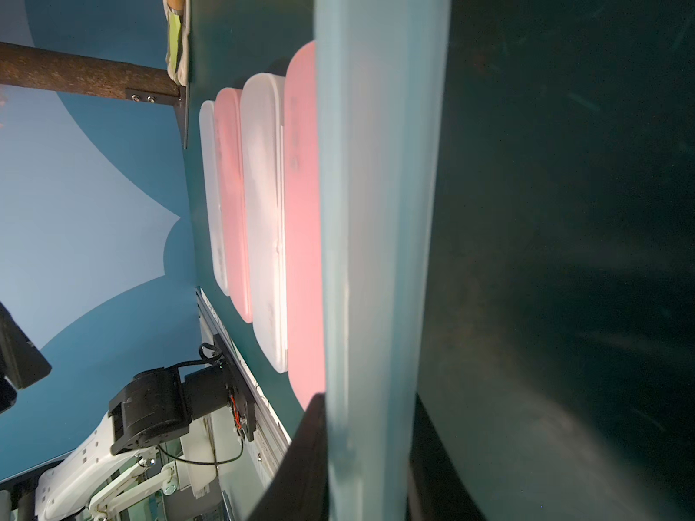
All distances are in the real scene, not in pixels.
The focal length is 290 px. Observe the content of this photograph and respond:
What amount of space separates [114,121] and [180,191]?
0.525ft

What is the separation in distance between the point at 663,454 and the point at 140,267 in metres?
0.779

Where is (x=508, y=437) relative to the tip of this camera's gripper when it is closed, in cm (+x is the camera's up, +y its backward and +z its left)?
(-1.4, -1.0, -5.6)

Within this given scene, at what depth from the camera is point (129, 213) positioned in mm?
610

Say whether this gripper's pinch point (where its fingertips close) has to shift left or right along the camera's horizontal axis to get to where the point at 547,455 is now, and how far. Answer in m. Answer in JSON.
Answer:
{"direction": "right", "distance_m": 0.063}

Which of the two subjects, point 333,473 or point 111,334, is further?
point 111,334

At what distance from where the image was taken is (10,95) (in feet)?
1.578

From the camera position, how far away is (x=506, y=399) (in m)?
0.105

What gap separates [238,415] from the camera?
1.495 ft

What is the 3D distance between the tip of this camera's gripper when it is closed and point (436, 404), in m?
0.053

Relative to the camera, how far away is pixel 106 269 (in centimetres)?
61.4

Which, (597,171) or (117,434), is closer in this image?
(597,171)

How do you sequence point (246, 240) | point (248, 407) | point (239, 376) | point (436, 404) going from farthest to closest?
point (239, 376) → point (248, 407) → point (246, 240) → point (436, 404)

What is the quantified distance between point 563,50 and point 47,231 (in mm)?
779

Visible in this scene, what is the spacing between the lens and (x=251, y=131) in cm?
21.7

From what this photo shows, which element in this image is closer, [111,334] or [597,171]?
[597,171]

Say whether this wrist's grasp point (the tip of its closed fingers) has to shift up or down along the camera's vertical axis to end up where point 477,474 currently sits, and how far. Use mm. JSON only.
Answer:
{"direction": "down", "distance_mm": 35}

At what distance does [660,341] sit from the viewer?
2.76 inches

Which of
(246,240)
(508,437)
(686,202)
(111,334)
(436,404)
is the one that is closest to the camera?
(686,202)

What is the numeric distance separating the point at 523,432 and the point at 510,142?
0.299ft

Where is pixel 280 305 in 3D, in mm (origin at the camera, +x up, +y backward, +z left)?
(-31, -225, 50)

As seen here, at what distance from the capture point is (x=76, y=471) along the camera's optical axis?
429 mm

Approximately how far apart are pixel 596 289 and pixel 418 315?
5.8 cm

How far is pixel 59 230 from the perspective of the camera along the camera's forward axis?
55.9 cm

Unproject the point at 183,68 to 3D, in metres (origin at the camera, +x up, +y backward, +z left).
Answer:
(0.272, -0.433, 0.249)

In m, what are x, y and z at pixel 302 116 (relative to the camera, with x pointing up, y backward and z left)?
(0.072, -0.153, 0.024)
